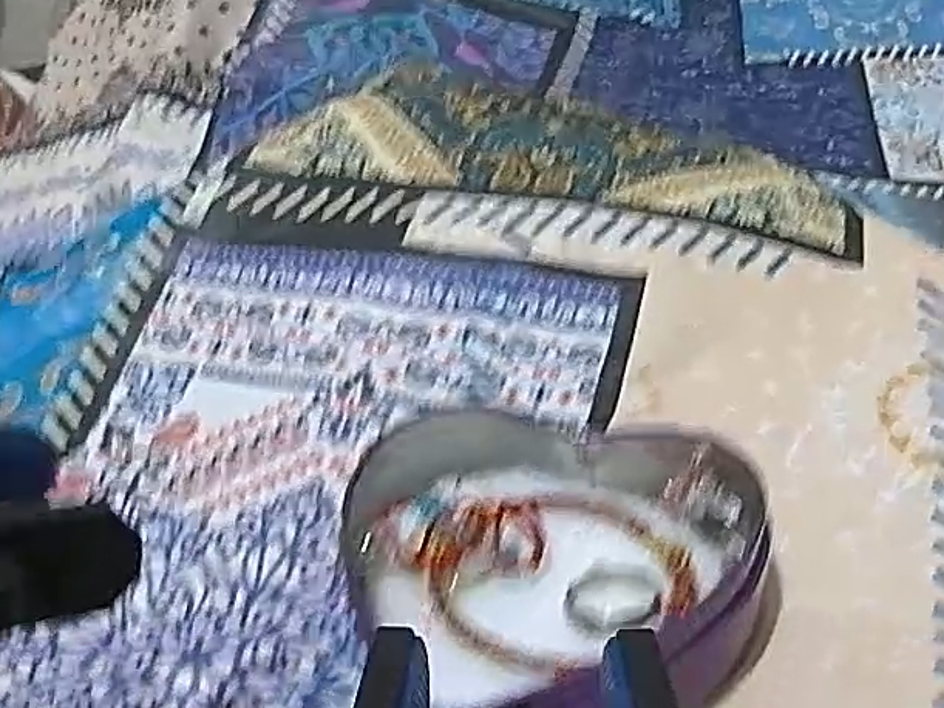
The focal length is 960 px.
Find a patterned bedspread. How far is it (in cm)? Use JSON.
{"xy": [774, 195], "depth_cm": 34.1}
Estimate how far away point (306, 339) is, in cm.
31.6
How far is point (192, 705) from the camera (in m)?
0.219
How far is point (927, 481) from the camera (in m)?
0.241
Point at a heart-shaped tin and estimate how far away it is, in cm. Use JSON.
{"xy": [680, 495], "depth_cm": 23.0}
